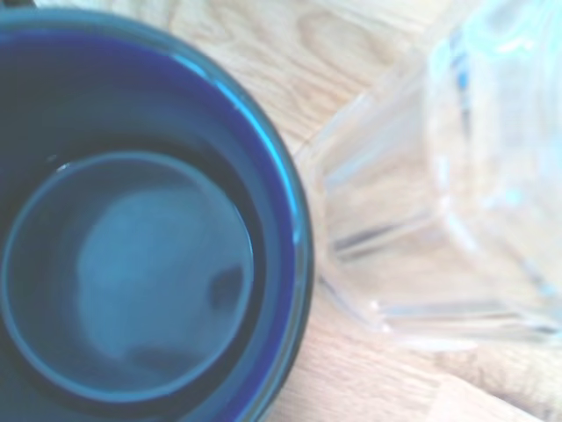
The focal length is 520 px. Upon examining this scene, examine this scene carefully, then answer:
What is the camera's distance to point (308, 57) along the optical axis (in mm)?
206

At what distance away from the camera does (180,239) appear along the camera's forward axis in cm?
18.6

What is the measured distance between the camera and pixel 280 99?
7.98 inches

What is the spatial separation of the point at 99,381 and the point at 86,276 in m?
0.035

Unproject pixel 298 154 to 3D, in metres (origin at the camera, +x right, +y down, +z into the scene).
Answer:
(0.004, -0.023, 0.202)

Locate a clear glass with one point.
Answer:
(438, 194)

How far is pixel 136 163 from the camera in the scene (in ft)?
0.605

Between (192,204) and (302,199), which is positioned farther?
(192,204)

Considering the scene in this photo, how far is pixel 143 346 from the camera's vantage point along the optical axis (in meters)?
0.180

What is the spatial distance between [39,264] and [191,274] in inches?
1.99

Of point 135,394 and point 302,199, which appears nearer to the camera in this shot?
point 302,199

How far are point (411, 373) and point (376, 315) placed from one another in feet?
0.081

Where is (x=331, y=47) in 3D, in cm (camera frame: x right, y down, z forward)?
(1.7, -6.6, 20.8)

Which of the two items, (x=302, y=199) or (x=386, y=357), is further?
(x=386, y=357)

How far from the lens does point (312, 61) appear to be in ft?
0.676

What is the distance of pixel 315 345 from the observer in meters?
0.194

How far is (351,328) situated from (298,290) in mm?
96

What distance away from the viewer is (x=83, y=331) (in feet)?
0.584
